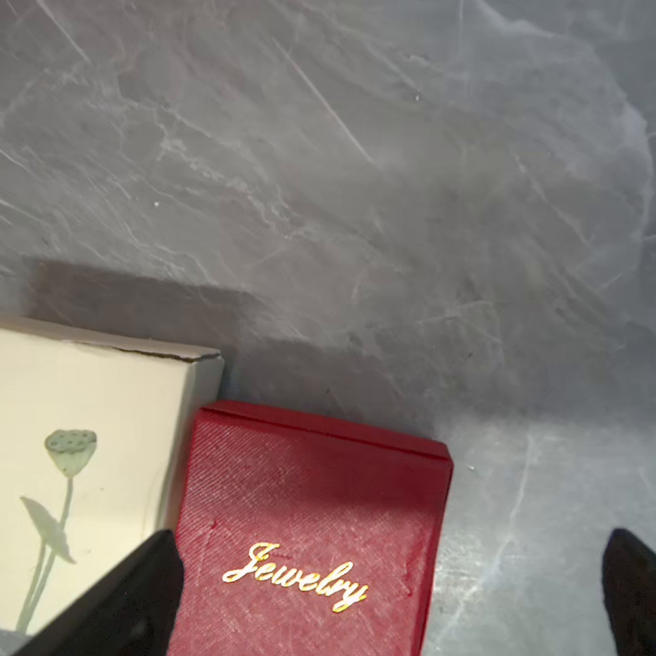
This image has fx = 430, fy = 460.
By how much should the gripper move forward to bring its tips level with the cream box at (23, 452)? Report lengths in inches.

1.5 inches

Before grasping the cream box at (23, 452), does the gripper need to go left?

yes

